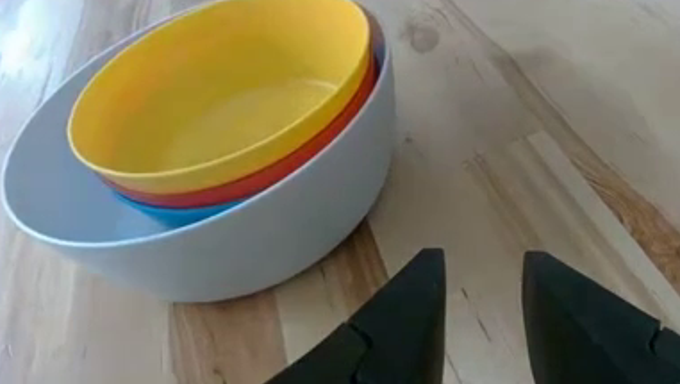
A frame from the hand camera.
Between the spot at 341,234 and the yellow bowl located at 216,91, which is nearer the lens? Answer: spot at 341,234
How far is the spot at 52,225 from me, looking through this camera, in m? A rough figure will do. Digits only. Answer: 0.24
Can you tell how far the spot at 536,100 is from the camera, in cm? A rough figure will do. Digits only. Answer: 27
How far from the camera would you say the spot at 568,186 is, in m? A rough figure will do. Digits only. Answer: 0.23
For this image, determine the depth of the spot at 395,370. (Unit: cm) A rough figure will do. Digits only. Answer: 6
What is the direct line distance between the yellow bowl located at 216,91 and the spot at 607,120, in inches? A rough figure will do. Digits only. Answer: 7
